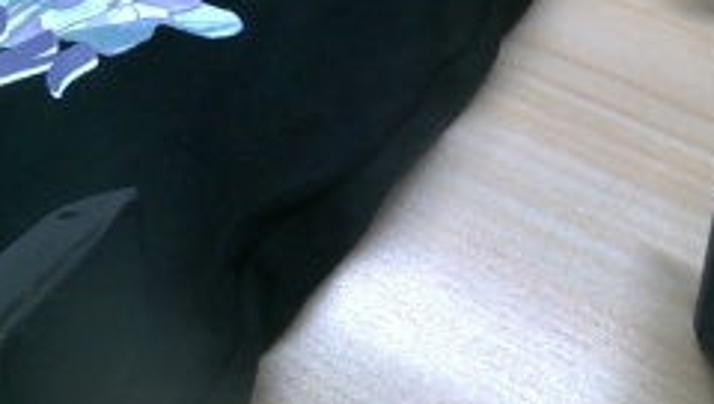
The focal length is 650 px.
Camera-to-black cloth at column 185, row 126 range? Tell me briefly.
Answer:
It's 0.11 m away.
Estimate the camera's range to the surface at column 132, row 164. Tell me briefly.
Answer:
It's roughly 0.11 m from the lens.
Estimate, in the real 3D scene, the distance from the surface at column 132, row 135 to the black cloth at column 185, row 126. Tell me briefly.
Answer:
0.01 m or so.
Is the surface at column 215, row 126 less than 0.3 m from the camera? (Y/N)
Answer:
Y
